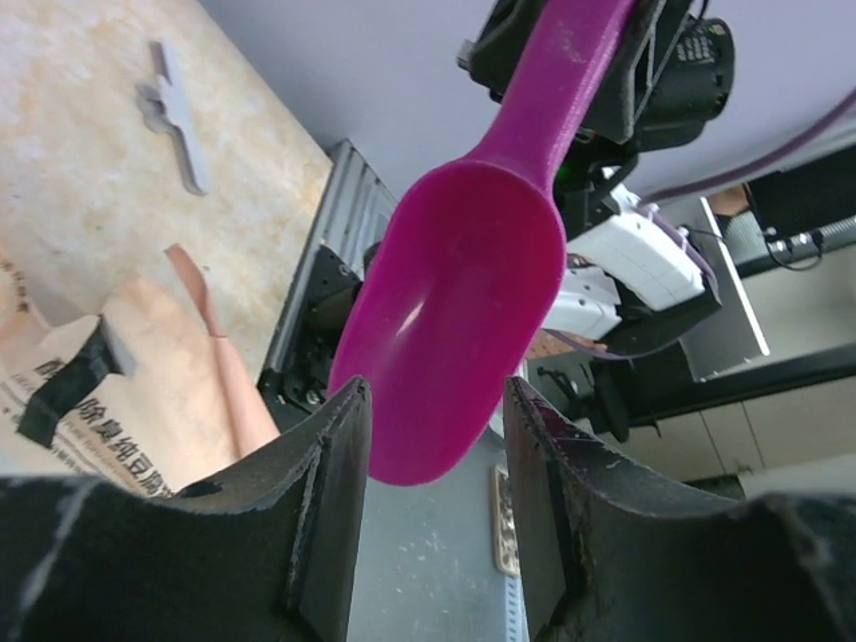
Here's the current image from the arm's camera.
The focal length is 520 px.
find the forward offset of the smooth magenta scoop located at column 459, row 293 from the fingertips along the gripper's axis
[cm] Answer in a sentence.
Looking down the gripper's axis, the fingertips are behind the smooth magenta scoop located at column 459, row 293 by 3 cm.
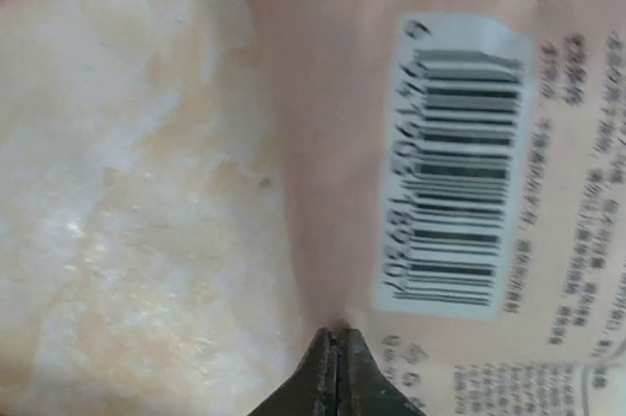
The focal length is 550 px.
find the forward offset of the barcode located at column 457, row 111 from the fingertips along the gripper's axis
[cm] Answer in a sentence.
Looking down the gripper's axis, the fingertips are behind the barcode located at column 457, row 111 by 3 cm.
